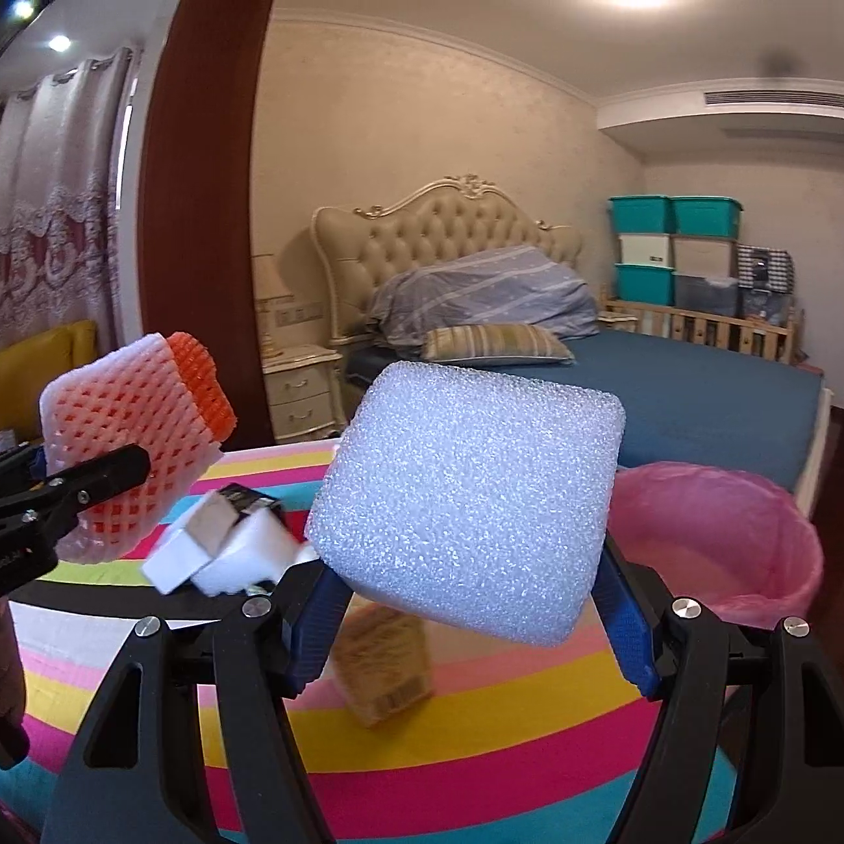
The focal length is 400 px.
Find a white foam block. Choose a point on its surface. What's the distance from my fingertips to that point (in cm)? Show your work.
Where the fingertips would meet: at (475, 540), depth ≈ 12.9 cm
White foam block: at (470, 500), depth ≈ 8.9 cm
Forward = object depth − fingertip depth = 8.9 − 12.9 = -4.0 cm
Right of the fingertips ≈ -0.2 cm
Down from the fingertips ≈ -2.1 cm
Total distance = √(forward² + right² + down²) = √((-4.0)² + (-0.2)² + (-2.1)²) = 4.5 cm
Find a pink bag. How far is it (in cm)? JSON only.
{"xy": [730, 533], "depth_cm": 38.0}
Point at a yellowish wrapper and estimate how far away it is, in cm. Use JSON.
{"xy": [385, 663], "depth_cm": 16.9}
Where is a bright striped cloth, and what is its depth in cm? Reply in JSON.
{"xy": [502, 728], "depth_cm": 18.0}
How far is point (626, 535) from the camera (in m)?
0.41
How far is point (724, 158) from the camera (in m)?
2.69
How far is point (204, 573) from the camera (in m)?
0.26
